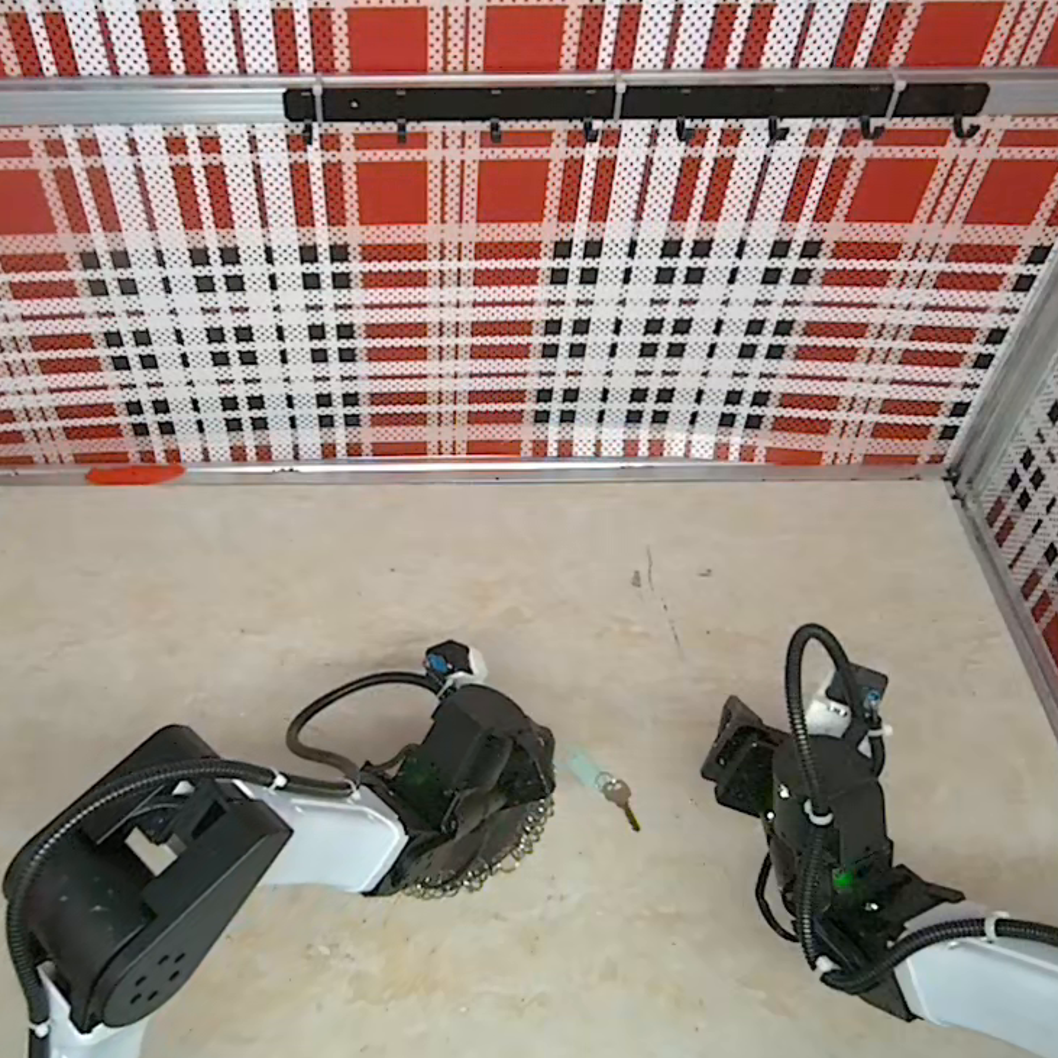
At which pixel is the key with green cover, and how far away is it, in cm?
(612, 789), 97.9 cm
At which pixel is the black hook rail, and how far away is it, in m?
(869, 103), 0.898 m
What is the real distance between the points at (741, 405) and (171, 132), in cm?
69.5
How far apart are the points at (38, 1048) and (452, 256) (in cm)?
81.5
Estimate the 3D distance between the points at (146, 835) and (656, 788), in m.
0.566
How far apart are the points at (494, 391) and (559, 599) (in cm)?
27.2
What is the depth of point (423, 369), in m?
1.203
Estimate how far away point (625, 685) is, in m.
1.061
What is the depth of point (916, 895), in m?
0.662
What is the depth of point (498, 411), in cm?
126.2
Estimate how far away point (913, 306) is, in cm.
112.4
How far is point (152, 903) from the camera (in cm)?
51.2
